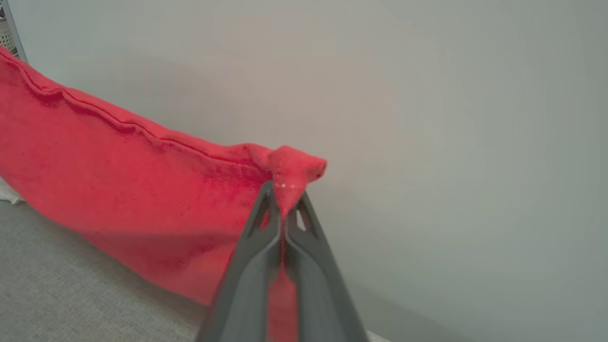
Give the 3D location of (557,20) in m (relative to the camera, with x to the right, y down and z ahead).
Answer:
(0.185, -0.110, 0.238)

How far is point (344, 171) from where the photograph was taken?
374 mm

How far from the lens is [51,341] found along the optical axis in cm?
19.9

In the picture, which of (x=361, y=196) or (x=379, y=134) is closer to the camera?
(x=379, y=134)

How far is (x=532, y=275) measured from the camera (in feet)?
1.190

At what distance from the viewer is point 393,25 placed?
275mm

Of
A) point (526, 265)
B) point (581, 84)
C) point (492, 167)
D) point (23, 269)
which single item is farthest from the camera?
point (526, 265)

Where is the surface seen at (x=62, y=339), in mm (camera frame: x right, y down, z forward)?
(-171, 120, 203)

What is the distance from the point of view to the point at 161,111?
1.432 ft

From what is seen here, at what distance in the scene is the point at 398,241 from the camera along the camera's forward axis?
398mm

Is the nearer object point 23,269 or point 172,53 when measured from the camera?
point 23,269

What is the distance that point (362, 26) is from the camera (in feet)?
0.930

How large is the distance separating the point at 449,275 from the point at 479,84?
9.23 inches

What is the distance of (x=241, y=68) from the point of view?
351 mm

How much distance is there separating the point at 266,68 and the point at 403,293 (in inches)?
13.16

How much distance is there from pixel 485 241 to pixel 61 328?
403 mm

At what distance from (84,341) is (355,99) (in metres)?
0.308

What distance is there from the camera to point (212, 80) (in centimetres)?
37.5

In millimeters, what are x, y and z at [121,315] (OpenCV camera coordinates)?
(-142, 113, 230)

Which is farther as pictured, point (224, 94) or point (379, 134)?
point (224, 94)

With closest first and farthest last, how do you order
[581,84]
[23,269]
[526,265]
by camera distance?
[23,269] < [581,84] < [526,265]

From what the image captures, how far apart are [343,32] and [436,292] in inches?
13.14

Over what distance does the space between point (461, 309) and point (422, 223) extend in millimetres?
135
